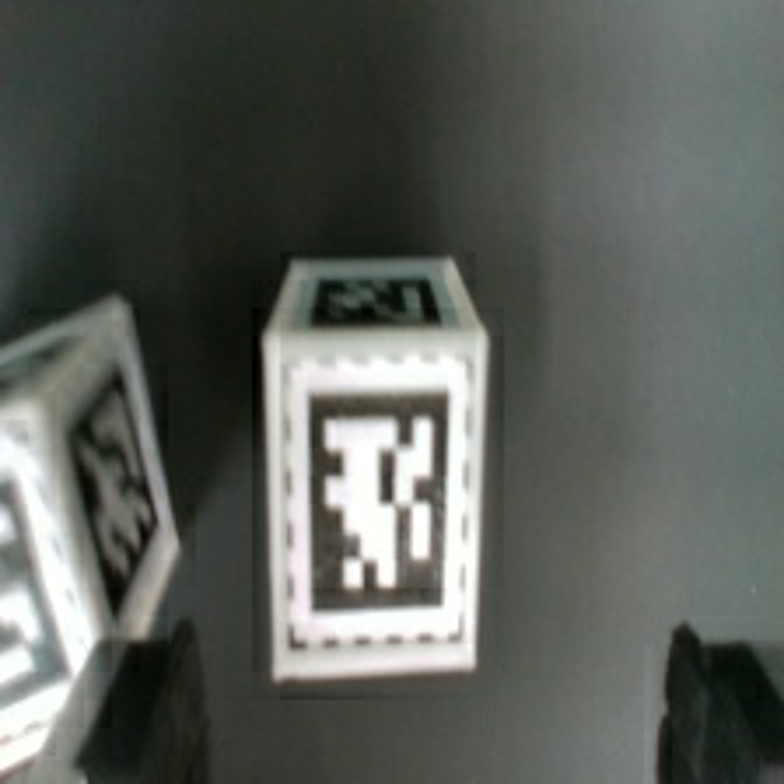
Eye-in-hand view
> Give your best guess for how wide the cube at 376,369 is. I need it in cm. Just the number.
3.1
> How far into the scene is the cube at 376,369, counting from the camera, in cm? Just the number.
7.8
